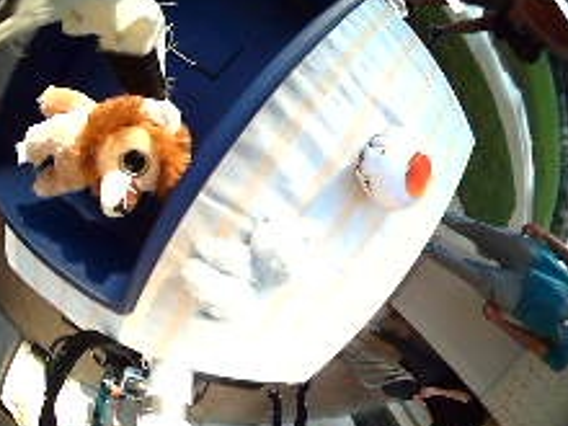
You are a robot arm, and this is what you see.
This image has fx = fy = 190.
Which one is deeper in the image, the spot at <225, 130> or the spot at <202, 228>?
the spot at <202, 228>
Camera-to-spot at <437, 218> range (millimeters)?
329mm
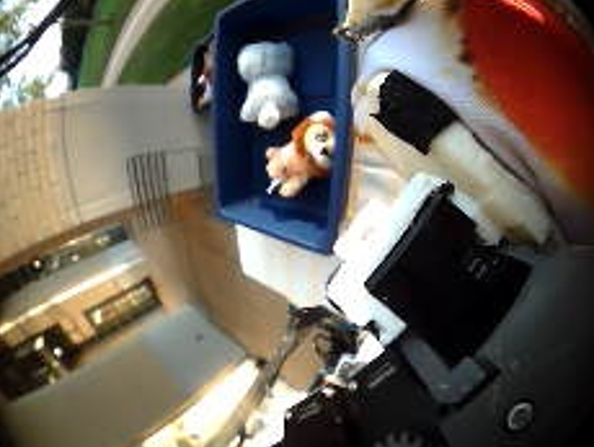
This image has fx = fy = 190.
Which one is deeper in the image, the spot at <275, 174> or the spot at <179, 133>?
the spot at <179, 133>
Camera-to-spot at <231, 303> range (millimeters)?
2472mm
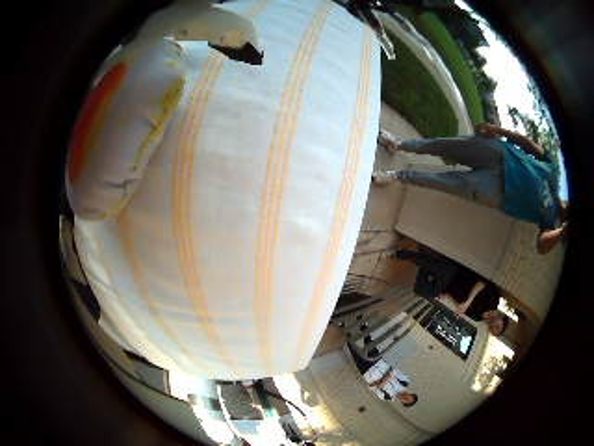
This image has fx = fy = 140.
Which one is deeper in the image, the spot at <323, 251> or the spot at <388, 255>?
the spot at <388, 255>
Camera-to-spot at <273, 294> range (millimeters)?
119mm
